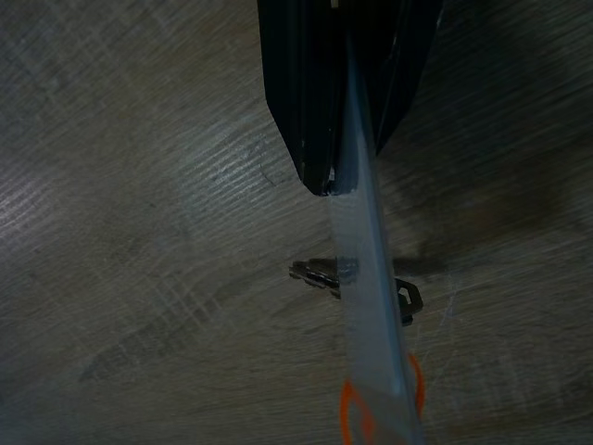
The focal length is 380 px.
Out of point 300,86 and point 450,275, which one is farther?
point 450,275

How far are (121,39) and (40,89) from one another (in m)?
0.052

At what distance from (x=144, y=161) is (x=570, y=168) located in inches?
6.91

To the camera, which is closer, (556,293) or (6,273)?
(556,293)

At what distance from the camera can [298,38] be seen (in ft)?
0.213

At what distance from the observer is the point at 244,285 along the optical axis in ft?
0.637

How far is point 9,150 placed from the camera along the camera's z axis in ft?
0.626

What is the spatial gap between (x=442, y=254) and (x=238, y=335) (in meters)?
0.119

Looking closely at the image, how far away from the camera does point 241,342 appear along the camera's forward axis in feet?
0.701

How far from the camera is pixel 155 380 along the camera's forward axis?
9.73 inches

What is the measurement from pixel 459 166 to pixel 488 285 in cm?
5.7

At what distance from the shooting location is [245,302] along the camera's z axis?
20.0 centimetres

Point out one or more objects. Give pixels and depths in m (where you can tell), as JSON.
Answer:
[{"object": "metal keys", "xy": [319, 275], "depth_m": 0.175}, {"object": "pale translucent strap", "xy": [362, 277]}, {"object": "ring", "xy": [350, 418]}]

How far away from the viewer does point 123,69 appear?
0.515 ft

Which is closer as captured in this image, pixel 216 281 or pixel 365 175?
pixel 365 175

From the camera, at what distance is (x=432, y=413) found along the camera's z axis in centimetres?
20.0

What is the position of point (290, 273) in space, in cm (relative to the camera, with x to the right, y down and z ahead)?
(-0.3, 2.6, 17.9)

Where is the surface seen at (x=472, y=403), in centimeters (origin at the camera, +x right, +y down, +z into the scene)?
(9.0, 9.5, 19.2)
